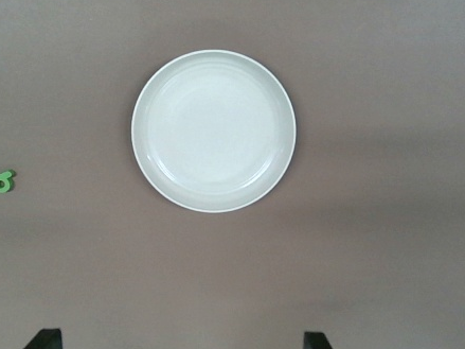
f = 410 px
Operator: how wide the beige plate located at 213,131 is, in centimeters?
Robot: 19.9cm
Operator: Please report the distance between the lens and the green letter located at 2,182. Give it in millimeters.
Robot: 542mm
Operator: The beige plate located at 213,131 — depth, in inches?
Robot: 20.2in
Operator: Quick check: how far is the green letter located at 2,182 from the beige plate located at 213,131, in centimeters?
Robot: 28.9cm
